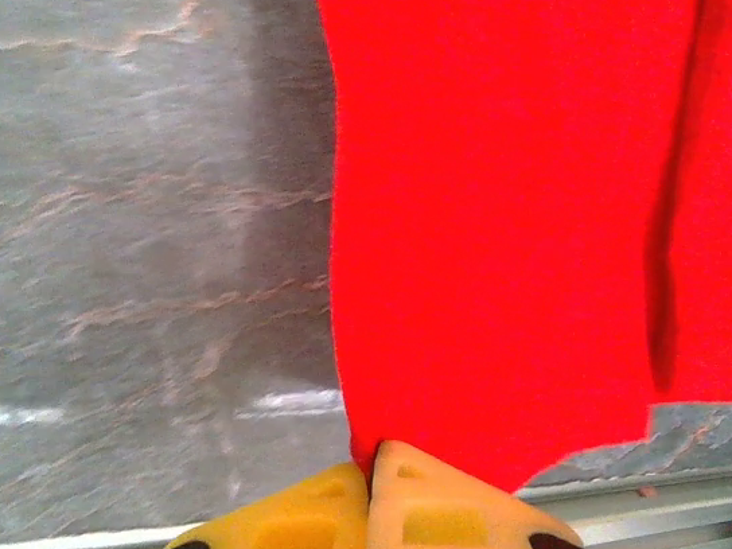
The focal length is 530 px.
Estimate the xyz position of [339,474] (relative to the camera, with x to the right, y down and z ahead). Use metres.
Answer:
(-0.004, 0.031, 0.082)

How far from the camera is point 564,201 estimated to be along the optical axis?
15.3cm

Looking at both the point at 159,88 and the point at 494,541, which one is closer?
the point at 494,541

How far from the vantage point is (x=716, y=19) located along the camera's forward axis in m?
0.160

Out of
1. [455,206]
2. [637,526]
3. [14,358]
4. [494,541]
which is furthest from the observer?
[637,526]

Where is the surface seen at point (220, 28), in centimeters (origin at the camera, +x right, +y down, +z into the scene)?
(-3.5, -5.8, 12.6)

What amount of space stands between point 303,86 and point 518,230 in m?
0.070

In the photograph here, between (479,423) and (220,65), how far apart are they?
118 mm

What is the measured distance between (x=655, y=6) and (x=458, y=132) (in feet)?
0.250

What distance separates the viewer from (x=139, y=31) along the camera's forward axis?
11.9 cm

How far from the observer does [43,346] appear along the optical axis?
0.393 feet

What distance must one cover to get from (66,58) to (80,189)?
0.092ft

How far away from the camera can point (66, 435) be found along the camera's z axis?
12.4 cm

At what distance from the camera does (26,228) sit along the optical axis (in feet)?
0.380

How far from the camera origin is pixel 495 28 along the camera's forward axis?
0.139m

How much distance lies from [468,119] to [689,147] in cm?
7.8

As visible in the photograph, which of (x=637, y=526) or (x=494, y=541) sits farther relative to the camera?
(x=637, y=526)

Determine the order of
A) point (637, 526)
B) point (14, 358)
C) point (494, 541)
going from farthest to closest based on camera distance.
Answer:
point (637, 526)
point (14, 358)
point (494, 541)

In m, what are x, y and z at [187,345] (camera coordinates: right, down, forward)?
(-0.045, 0.018, 0.132)

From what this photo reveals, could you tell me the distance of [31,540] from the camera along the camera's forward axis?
0.406 ft

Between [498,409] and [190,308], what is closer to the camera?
[190,308]

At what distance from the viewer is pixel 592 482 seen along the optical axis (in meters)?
0.189

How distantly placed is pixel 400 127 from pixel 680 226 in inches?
3.86
